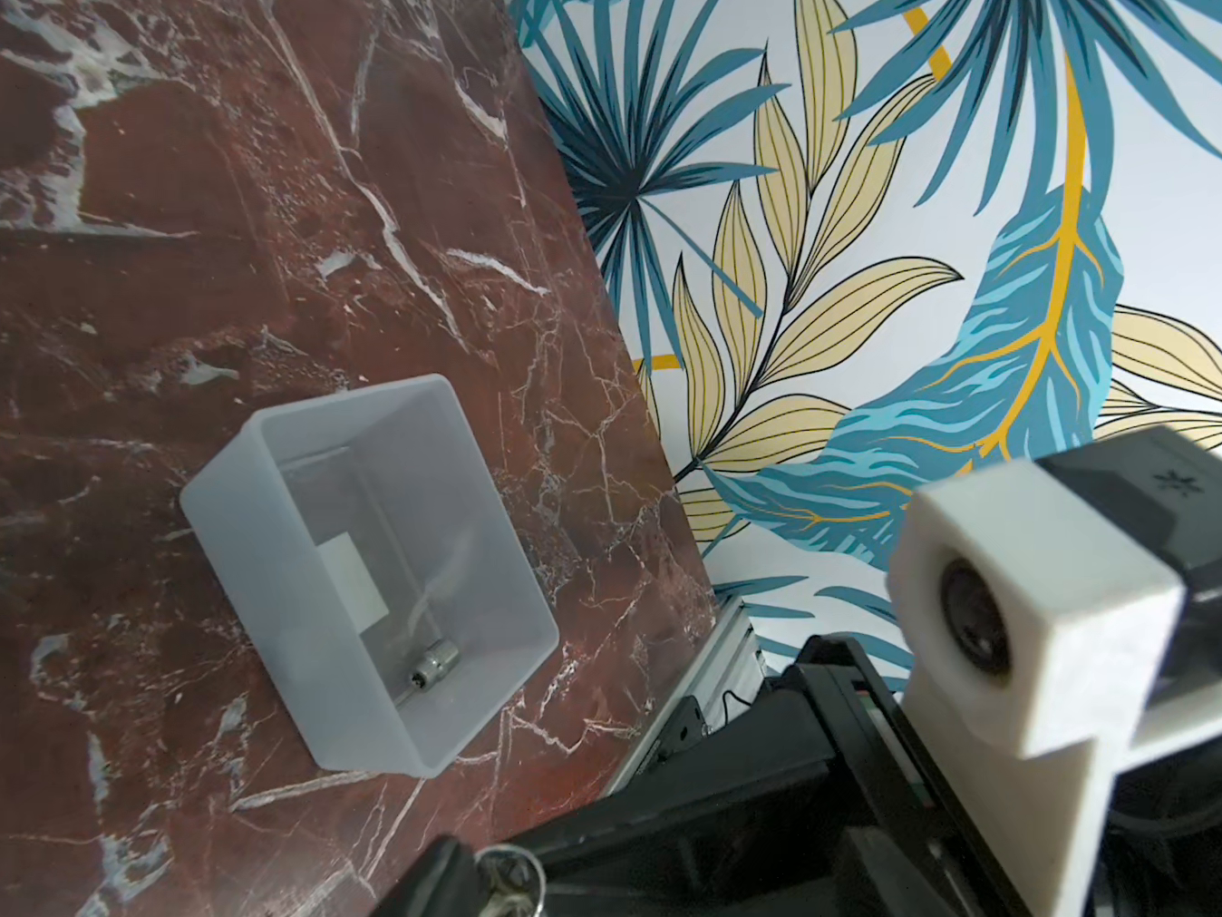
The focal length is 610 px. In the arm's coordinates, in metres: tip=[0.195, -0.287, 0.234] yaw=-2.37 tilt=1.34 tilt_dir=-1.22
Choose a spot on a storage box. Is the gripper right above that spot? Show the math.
Storage box: pixel (345, 511)
Going straight down, the gripper lands at: (506, 871)
Error right in the image ≈ 0.049 m (measured parallel to the ground, though from here the point appears left of the landing spot)
Error up in the image ≈ 0.171 m
Image right, in the arm's axes = (cos(yaw), sin(yaw)) = (cos(-2.37), sin(-2.37)) = (-0.717, -0.697)
Image up, in the arm's axes = (-sin(yaw), cos(yaw)) = (0.697, -0.717)
Move = error right × image right + error up × image up = 0.049 × (-0.717, -0.697) + 0.171 × (0.697, -0.717) = (0.084, -0.157) m
New position = tip + move = (0.195, -0.287) + (0.084, -0.157) = (0.279, -0.444) m
Length of the move = √(0.084² + (-0.157)²) = 0.178 m
Lined up (within 0.02 m)? 0.178 ≥ 0.02, so no
